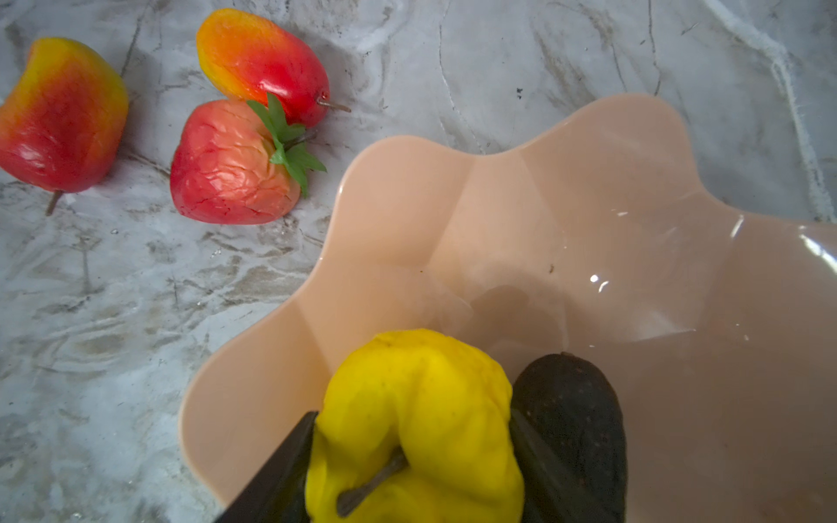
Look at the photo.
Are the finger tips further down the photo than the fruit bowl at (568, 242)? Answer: Yes.
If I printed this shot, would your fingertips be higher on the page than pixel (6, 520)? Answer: Yes.
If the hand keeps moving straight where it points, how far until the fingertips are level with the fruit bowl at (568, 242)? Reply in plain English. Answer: About 6.3 centimeters.
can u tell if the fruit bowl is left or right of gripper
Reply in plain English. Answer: Right, I think.
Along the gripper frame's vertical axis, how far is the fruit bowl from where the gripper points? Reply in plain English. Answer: It's 3.2 centimeters up.
